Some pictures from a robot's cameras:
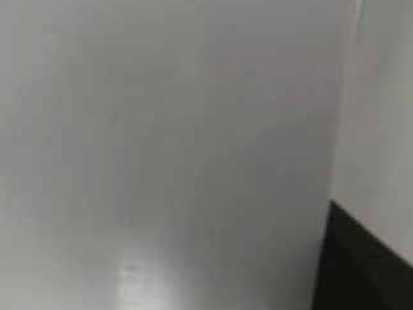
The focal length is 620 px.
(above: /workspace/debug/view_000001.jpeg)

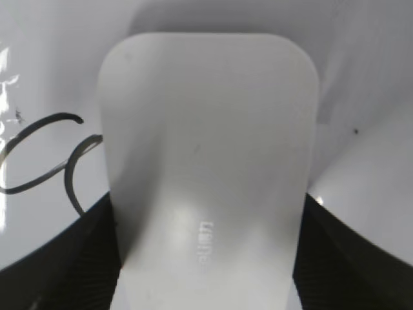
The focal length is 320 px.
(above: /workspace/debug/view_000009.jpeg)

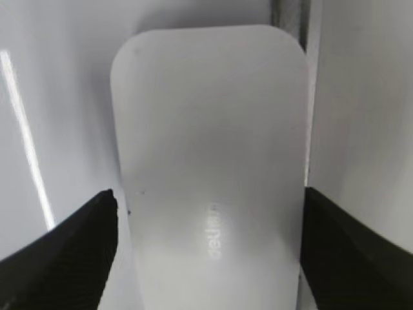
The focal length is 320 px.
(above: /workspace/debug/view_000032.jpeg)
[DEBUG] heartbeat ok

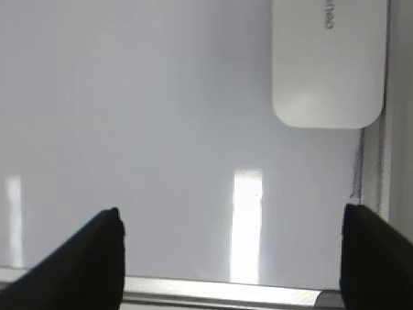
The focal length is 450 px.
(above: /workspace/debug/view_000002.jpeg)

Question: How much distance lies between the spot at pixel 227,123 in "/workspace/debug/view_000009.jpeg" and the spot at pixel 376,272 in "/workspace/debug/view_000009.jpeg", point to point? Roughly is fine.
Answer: 5 cm

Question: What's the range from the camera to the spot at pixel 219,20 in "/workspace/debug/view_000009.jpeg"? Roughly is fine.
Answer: 12 cm

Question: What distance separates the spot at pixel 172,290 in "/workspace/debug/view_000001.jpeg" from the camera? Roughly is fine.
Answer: 11 cm

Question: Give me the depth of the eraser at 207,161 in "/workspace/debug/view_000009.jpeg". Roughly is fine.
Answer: 10 cm

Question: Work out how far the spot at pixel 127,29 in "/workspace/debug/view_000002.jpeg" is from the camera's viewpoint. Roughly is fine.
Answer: 29 cm

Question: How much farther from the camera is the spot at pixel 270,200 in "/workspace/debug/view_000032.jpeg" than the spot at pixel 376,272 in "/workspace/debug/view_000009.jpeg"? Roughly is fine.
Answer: 4 cm

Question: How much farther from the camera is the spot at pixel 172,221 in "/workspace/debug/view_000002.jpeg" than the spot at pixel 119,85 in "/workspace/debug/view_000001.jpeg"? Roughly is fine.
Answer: 21 cm

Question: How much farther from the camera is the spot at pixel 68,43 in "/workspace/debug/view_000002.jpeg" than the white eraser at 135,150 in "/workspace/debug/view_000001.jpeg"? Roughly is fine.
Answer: 20 cm

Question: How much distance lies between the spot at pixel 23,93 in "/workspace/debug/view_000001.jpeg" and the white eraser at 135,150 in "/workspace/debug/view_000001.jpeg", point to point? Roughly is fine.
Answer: 2 cm

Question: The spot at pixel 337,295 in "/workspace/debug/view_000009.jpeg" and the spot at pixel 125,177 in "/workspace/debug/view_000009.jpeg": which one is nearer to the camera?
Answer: the spot at pixel 337,295 in "/workspace/debug/view_000009.jpeg"

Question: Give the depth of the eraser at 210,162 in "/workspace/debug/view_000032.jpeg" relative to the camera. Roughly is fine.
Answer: 10 cm

